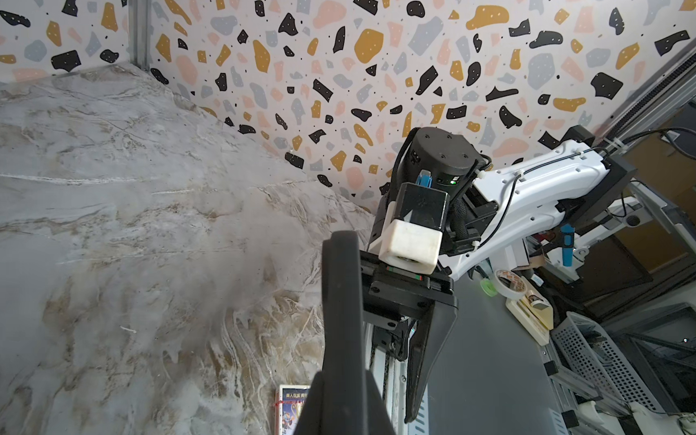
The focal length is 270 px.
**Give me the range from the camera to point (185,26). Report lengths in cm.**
Approximately 65.5 centimetres.

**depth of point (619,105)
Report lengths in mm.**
600 millimetres, roughly.

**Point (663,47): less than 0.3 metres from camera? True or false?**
False.

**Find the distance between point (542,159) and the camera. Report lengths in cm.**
It's roughly 37.8 centimetres from the lens.

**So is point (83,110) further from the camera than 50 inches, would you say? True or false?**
False.

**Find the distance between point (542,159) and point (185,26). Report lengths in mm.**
Looks like 776 millimetres.

